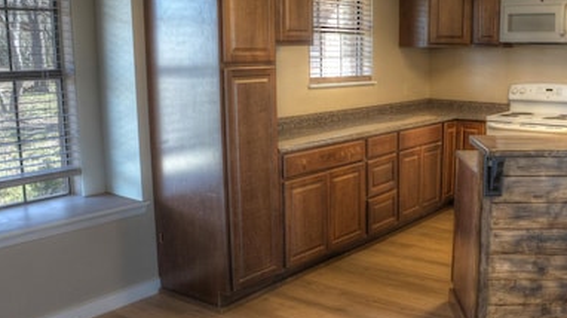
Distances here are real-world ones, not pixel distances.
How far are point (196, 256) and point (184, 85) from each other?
39.2 inches

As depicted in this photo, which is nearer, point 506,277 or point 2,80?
point 506,277

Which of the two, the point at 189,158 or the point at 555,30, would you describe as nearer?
the point at 189,158

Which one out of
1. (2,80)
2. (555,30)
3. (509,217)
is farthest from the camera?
(555,30)

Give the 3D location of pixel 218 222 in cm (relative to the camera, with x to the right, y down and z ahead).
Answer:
(-36, 36, 374)

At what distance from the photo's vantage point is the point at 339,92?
5.34 metres

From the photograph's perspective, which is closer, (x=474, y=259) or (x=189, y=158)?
(x=474, y=259)

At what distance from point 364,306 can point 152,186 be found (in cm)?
146

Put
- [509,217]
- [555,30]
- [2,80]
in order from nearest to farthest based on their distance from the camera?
[509,217]
[2,80]
[555,30]

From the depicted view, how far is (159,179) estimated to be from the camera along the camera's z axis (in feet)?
13.1

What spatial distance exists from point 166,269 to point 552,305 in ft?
7.39

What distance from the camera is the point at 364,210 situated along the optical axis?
4.79 metres

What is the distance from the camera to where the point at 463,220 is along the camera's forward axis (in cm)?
345

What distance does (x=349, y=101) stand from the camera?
5.46 metres

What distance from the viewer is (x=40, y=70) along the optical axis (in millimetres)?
3771

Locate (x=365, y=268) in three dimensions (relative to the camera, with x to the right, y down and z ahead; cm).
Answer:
(57, 75, 444)

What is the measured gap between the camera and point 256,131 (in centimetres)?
381

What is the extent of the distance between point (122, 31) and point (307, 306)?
191cm

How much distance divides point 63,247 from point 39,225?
19cm

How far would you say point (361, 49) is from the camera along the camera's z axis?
5578 millimetres

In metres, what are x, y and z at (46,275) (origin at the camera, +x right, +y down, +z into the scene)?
(-1.24, 0.61, 3.54)

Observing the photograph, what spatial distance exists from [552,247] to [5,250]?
8.80 ft

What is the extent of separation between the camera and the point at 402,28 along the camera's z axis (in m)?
5.92
